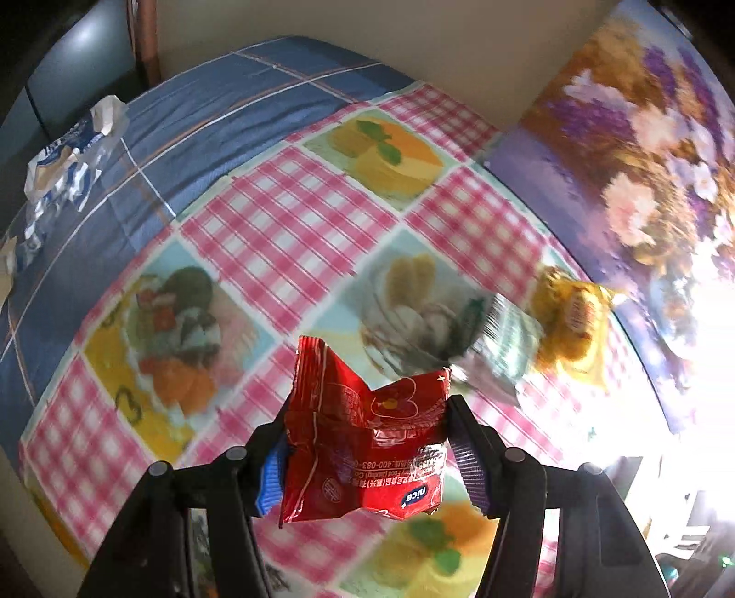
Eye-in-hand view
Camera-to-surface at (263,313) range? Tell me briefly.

0.17m, roughly.

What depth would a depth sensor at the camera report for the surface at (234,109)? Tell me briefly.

Approximately 0.21m.

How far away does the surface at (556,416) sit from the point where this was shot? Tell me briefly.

Close to 0.20m.

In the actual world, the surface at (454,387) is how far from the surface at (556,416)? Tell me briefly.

0.11m

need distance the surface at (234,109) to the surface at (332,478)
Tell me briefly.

About 0.33m.

